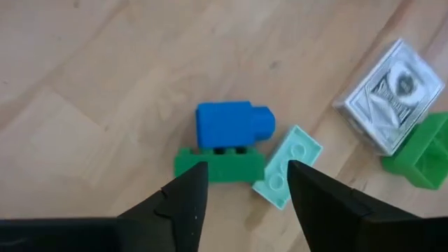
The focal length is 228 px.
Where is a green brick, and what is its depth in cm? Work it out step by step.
Location: (218, 166)
Opposite edges: (173, 165), (264, 165)
Size in pixels = 264 - 173 = 91 px
Physical size ≈ 6.4 cm
Distance = focal length × physical size / size in pixels = 228 × 6.4 / 91 = 16.0 cm
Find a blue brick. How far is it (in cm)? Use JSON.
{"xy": [231, 126], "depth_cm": 16.0}
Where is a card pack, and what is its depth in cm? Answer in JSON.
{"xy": [389, 96], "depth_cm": 20.6}
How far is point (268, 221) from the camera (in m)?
0.194
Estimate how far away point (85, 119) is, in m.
0.170
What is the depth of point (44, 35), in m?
0.168
